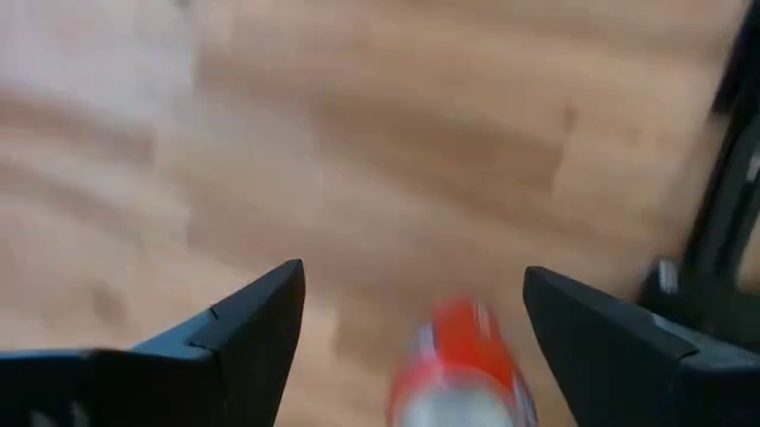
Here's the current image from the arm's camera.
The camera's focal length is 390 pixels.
how far is the can in front of gripper along the direction its pointing
Tell me briefly. Something like 0.02 m.
Can you confirm the can lies to the right of the end effector? Return a boolean. True
